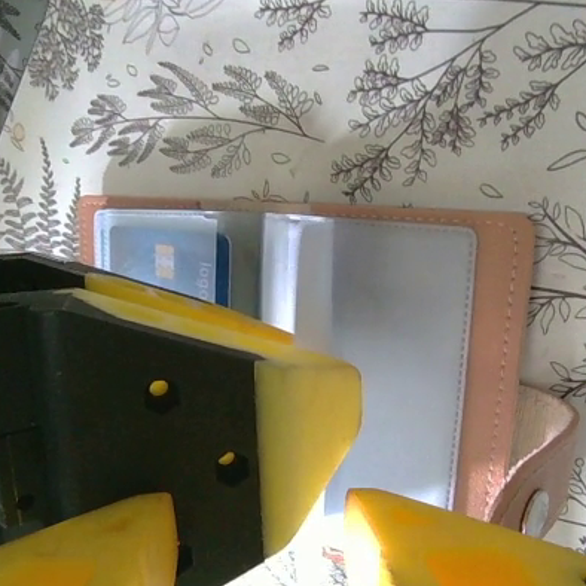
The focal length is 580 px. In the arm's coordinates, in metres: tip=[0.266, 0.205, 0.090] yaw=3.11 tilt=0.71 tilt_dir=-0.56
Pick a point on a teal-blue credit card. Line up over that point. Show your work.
Teal-blue credit card: at (162, 255)
Where the gripper would land: (275, 507)
Gap right in the image ~ -0.084 m
Gap up in the image ~ 0.040 m
Image right, in the arm's axes = (cos(yaw), sin(yaw)) = (cos(3.11), sin(3.11)) = (-1.000, 0.032)
Image up, in the arm's axes = (-sin(yaw), cos(yaw)) = (-0.032, -1.000)
Move = gap right * image right + gap up * image up = -0.084 * (-1.000, 0.032) + 0.040 * (-0.032, -1.000) = (0.083, -0.043) m
Goal = tip + move = (0.266, 0.205) + (0.083, -0.043) = (0.349, 0.162) m
Length of the move = sqrt(0.083**2 + (-0.043)**2) = 0.093 m
Lined up before the move (within 0.02 m)? 0.093 >= 0.02, so no
